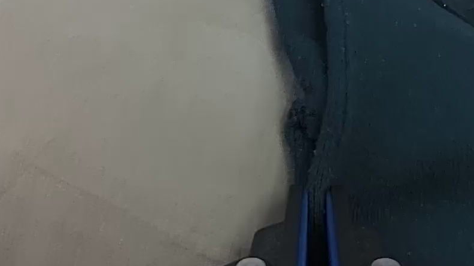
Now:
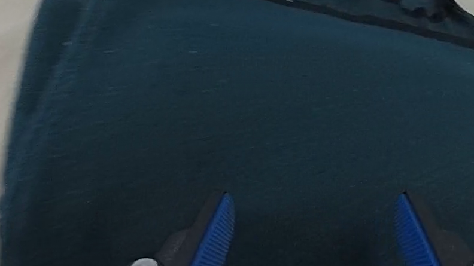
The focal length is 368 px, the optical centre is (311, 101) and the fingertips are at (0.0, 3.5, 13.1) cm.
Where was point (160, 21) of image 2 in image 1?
out of view
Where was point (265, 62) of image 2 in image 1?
[448, 46]
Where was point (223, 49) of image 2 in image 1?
[425, 28]
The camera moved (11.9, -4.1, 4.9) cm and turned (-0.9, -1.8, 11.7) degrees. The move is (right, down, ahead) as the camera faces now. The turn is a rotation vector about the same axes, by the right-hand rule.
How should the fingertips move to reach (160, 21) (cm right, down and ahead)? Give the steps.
Match in image 1: out of view, so can't triangulate
Depth by eye: about 18.7 cm
Right of the camera: about -8.3 cm
Down from the camera: about -4.4 cm
From the fingertips = (right, down, depth) - fingertips = (-8.3, -4.4, 18.7) - (0.0, 3.5, 13.1) = (-8.3, -7.9, 5.6) cm
Between the fingers? no
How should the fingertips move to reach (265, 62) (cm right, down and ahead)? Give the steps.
Match in image 1: (448, 46)
Lens distortion: small
Without the rotation = (448, 46) rotated by (0.9, 1.8, -11.7) degrees = (447, 11)
Disparity in x = 447 - 265 = 182 px
Pixels from centre = 447 - 311 = 136 px
Depth = (focal length * move right - pixels from centre * move ahead) / disparity = (368 * 11.9 - 136 * 4.9) / 182 = (4379.2 - 666.4) / 182 = 3712.8 / 182 = 20.4 cm
Right of the camera = (x - centre x) * depth / focal length = (265 - 311) * 20.4 / 368 = -2.5 cm
Down from the camera = (y - centre y) * depth / focal length = (62 - 101) * 20.4 / 368 = -2.2 cm
From the fingertips = (right, down, depth) - fingertips = (-2.5, -2.2, 20.4) - (0.0, 3.5, 13.1) = (-2.5, -5.7, 7.3) cm
Between the fingers? no
